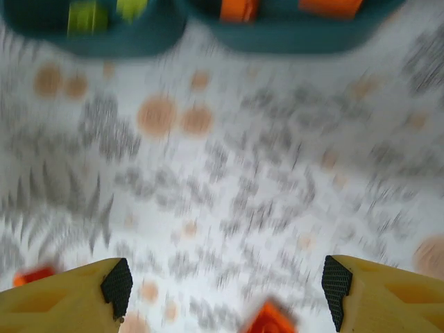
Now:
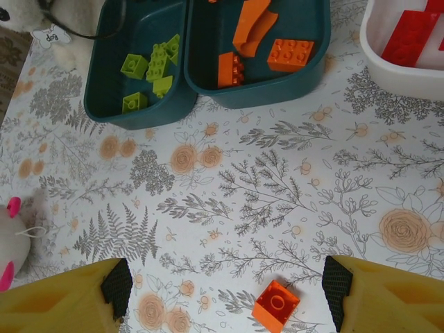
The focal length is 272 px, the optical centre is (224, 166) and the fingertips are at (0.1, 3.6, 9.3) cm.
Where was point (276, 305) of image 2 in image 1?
out of view
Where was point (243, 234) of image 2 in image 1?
[232, 233]
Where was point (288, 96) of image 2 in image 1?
[322, 49]
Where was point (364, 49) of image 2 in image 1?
out of view
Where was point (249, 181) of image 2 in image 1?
[248, 163]
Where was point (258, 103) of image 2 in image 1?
[275, 50]
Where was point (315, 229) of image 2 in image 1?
[329, 243]
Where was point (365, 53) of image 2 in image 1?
out of view
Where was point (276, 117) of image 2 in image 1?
[299, 76]
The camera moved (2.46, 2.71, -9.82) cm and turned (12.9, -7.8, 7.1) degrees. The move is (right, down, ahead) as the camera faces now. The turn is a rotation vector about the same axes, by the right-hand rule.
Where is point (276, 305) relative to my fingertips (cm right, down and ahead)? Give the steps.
Match in image 1: out of view, so can't triangulate
Depth ≈ 25.3 cm
Right of the camera ≈ 4.9 cm
Down from the camera ≈ 13.1 cm
From the fingertips = (right, down, depth) − fingertips = (4.9, 13.1, 25.3) − (0.1, 3.6, 9.3) = (4.8, 9.5, 16.0) cm
Between the fingers? no
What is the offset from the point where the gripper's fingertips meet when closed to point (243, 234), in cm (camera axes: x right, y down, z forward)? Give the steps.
Match in image 1: (232, 233)
Lens distortion: small
With the camera's turn undone = (232, 233) rotated by (-12.9, 7.8, -7.1) degrees = (285, 301)
Parallax in y = 301 − 234 = 67 px
Pixels from centre = 301 − 166 = 135 px
Depth = (focal length × move down − pixels from centre × move ahead) / parallax = (272 × 2.71 − 135 × (-9.82)) / 67 = (737.12 − (-1325.7)) / 67 = 2062.82 / 67 = 30.8 cm
Right of the camera ≈ 2.3 cm
Down from the camera ≈ 7.8 cm
From the fingertips = (right, down, depth) − fingertips = (2.3, 7.8, 30.8) − (0.1, 3.6, 9.3) = (2.2, 4.2, 21.5) cm
Between the fingers? no
